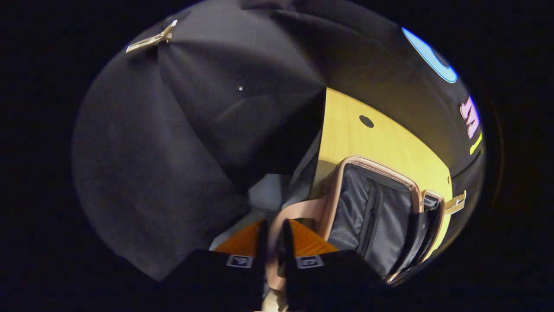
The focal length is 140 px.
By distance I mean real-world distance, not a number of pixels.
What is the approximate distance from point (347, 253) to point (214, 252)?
0.08 metres

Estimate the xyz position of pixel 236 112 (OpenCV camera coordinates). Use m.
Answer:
(-0.125, -0.150, 0.367)

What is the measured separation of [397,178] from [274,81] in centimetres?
40.6

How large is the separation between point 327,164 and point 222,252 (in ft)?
0.81

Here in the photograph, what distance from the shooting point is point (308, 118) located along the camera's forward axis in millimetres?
573

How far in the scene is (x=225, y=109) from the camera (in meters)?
0.33

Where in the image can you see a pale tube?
(456,203)

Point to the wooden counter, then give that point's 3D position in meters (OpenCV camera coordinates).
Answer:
(368, 143), at (0.236, -0.047, 0.320)

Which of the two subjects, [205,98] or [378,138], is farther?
[378,138]

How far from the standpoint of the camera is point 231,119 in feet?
1.22

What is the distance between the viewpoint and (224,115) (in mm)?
343

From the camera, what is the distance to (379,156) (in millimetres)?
306

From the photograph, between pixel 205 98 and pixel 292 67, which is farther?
pixel 292 67

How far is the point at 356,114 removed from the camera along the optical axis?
37.3 centimetres

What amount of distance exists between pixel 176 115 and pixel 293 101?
382 millimetres

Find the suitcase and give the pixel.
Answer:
(381, 216)

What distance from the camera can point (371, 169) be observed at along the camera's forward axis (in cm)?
17.9

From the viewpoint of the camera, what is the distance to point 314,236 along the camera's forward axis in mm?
94

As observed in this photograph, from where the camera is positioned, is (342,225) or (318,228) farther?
(342,225)

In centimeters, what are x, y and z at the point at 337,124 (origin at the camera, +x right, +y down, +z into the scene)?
(14.9, -10.1, 33.5)
